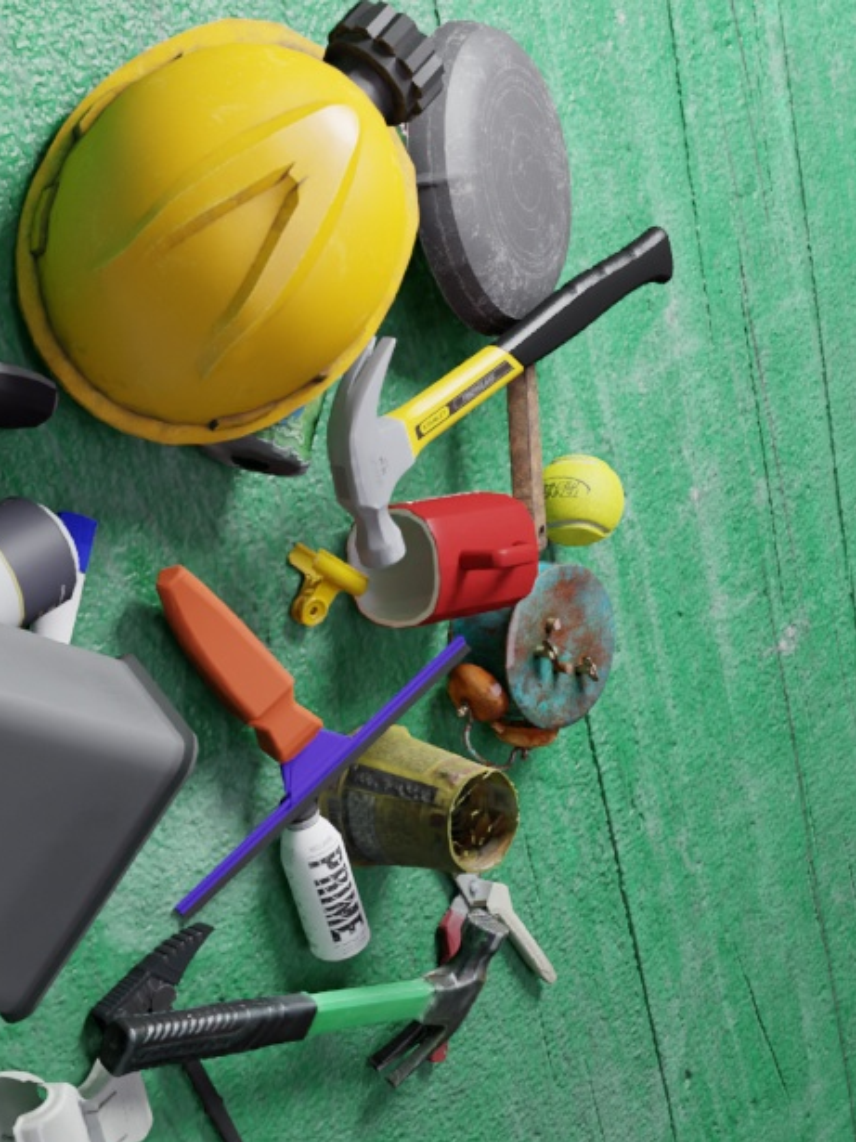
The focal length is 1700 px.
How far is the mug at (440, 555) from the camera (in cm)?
110.5
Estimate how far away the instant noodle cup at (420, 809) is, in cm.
111.7
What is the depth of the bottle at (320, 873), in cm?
110.7
